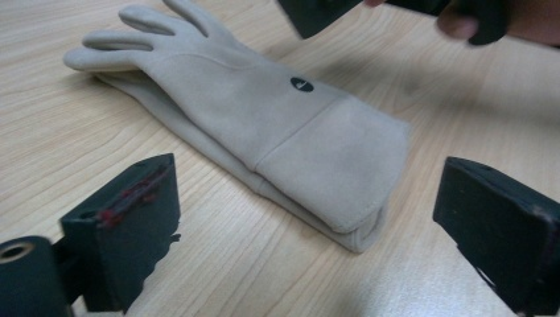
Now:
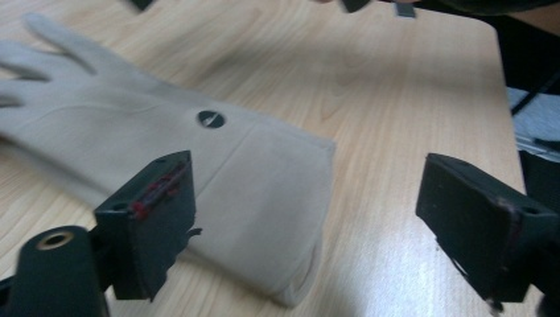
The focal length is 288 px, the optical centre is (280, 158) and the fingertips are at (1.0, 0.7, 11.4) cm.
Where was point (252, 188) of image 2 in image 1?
[331, 147]
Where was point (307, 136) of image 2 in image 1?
[384, 115]
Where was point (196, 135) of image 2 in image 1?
[287, 94]
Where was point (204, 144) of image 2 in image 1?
[293, 102]
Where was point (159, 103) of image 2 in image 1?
[258, 65]
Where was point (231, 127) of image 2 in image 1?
[318, 94]
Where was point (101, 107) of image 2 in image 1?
[211, 59]
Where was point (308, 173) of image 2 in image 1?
[384, 142]
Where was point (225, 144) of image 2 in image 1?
[311, 106]
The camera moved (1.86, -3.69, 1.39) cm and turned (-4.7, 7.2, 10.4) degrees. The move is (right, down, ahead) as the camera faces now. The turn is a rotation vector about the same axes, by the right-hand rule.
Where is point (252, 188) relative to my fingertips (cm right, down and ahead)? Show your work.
Match in image 1: (331, 147)
Lens distortion: small
With the camera's turn undone = (331, 147) rotated by (4.7, -7.2, -10.4) degrees = (290, 118)
Disparity in y = 118 - 188 = -70 px
Pixels from centre = 118 - 158 = -40 px
Depth = (focal length * move down - pixels from centre * move ahead) / disparity = (288 * (-3.69) - (-40) * 1.39) / (-70) = (-1062.72 - (-55.6)) / (-70) = -1007.12 / (-70) = 14.4 cm
Right of the camera = (x - centre x) * depth / focal length = (252 - 280) * 14.4 / 288 = -1.4 cm
Down from the camera = (y - centre y) * depth / focal length = (188 - 158) * 14.4 / 288 = 1.5 cm
Offset = (right, down, depth) - fingertips = (-1.4, 1.5, 14.4) - (1.0, 0.7, 11.4) = (-2.4, 0.8, 3.0) cm
Is that point where the fingertips would close? no
